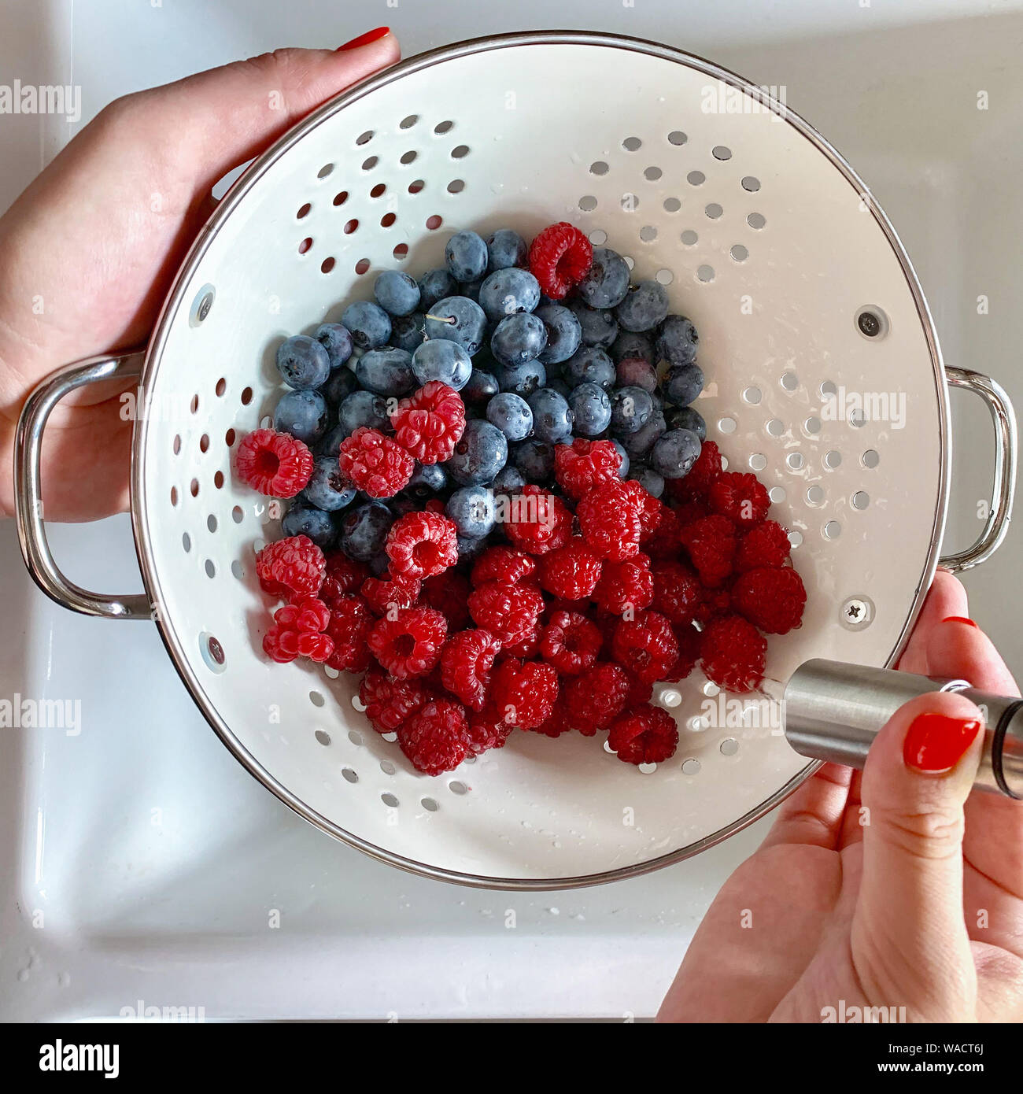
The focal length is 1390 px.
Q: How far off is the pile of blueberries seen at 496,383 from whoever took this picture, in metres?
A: about 0.382 m
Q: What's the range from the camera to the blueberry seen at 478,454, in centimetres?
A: about 36.9 cm
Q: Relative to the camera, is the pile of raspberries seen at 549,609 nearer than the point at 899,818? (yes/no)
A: no
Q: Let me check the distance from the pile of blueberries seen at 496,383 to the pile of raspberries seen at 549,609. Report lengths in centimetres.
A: about 6.4 cm
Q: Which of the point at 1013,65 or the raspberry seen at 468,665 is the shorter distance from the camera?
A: the raspberry seen at 468,665
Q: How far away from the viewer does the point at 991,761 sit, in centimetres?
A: about 26.2 cm
